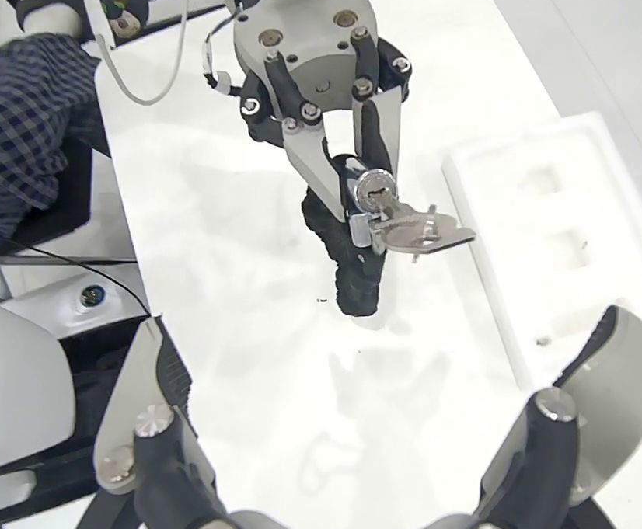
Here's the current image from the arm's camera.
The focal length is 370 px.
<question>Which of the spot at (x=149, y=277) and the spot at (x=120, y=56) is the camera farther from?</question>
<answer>Checking the spot at (x=149, y=277) against the spot at (x=120, y=56), the farther from the camera turns out to be the spot at (x=120, y=56).</answer>
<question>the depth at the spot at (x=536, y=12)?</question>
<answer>The z-distance from the camera to the spot at (x=536, y=12) is 124.8 cm.</answer>
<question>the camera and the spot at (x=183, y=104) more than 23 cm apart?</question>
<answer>yes</answer>
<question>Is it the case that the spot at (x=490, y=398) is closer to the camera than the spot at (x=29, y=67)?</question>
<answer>yes</answer>
